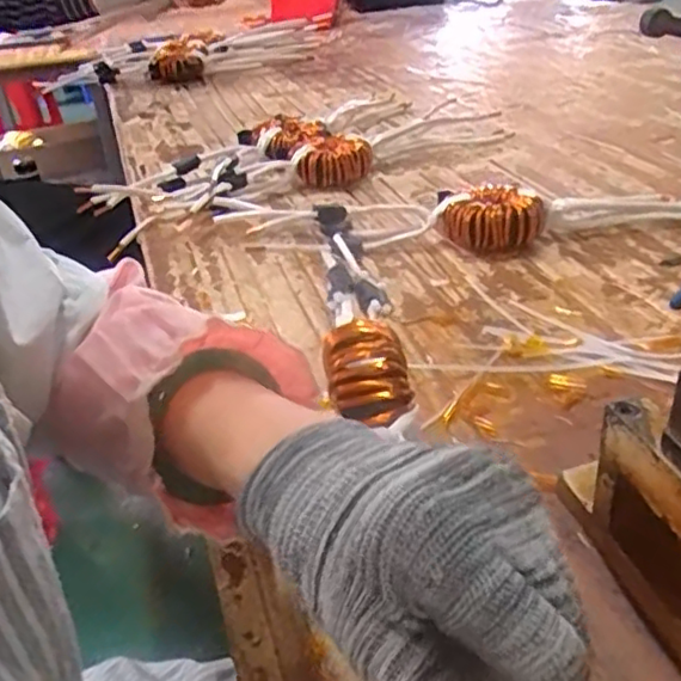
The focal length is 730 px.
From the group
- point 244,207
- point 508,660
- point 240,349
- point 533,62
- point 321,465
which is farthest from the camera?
point 533,62

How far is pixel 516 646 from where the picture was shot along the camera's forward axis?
17.5 centimetres

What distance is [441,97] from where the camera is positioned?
3.629ft

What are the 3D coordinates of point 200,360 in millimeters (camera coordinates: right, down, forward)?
(-62, 9, 323)

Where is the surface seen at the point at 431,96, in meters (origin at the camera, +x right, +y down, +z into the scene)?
(0.141, -0.376, 1.120)

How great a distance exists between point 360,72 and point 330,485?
44.69 inches

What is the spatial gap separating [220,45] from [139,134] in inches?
18.22

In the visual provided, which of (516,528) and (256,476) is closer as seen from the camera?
(516,528)

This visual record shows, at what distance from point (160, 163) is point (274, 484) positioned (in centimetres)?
77.4

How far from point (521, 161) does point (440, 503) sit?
2.376 ft

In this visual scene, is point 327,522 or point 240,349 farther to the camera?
point 240,349

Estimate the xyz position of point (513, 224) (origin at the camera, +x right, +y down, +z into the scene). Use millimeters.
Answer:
(149, -101, 628)

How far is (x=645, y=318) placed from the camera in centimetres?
53.8

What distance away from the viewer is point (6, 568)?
0.210m

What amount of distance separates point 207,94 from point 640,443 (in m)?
1.039

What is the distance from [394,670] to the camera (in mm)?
194

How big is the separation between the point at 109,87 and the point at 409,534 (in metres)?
1.196

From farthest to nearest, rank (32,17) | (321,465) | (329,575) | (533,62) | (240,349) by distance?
(533,62), (32,17), (240,349), (321,465), (329,575)

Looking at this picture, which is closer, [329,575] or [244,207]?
[329,575]

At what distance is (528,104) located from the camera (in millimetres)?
1052

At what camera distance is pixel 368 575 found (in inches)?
7.70

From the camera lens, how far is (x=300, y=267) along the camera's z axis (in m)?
0.644

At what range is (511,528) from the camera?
19.4cm
